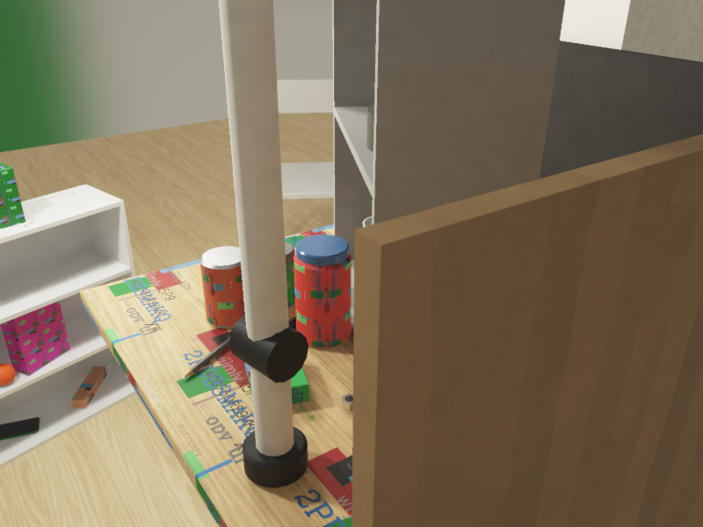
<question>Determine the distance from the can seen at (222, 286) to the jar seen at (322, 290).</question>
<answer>16.2 cm</answer>
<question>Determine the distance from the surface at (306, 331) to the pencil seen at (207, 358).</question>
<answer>14.4 cm</answer>
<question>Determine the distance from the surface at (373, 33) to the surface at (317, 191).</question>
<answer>172.6 cm</answer>
